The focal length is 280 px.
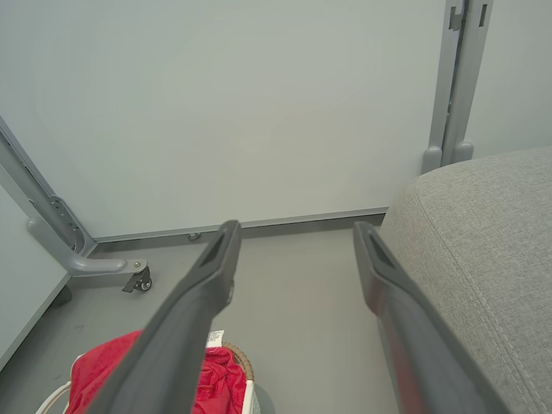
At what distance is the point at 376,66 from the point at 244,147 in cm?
31.7

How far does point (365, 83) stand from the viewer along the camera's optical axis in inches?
21.58

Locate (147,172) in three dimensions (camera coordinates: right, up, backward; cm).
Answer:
(-31.5, 8.4, -70.3)

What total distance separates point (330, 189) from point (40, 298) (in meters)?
0.732

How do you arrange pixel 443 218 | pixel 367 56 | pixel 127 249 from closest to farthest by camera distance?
pixel 443 218, pixel 367 56, pixel 127 249

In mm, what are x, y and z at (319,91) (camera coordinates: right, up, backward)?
(88, 233, -562)

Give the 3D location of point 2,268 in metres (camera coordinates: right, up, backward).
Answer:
(-0.571, -0.128, -0.586)

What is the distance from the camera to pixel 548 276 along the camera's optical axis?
0.205m

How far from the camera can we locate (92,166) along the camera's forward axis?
70.3 cm

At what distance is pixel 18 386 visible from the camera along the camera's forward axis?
0.600 metres

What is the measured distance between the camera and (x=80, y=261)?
72.7cm

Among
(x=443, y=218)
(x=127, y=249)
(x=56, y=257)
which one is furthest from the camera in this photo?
(x=127, y=249)

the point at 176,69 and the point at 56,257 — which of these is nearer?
the point at 176,69

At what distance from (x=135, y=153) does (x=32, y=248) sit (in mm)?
321

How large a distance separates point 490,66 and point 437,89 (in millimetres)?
101

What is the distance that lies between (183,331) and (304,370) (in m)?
0.528

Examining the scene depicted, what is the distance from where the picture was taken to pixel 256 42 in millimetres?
518

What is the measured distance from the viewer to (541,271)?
0.689 feet

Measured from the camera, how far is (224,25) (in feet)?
1.658

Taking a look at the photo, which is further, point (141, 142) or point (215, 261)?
point (141, 142)

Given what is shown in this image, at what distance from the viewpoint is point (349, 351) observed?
52.4 centimetres

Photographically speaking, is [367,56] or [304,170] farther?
[304,170]

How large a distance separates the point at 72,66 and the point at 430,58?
0.700 meters
